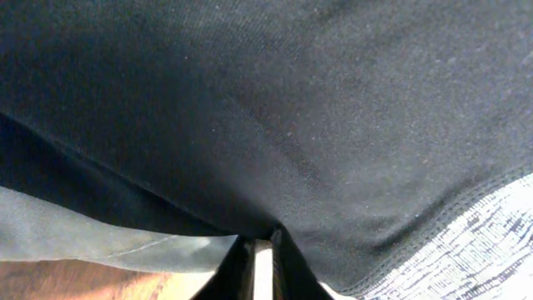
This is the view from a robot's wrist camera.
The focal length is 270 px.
Which way — right or left — should the gripper move to back off from the grey patterned waistband near x=488, y=242?
left
The black pants near x=275, y=108 is the goal: which vertical direction on screen gets the grey patterned waistband near x=488, y=242 there?
up
Relative to the black pants near x=275, y=108, which way is the grey patterned waistband near x=488, y=242 in the photo: right or left?
right
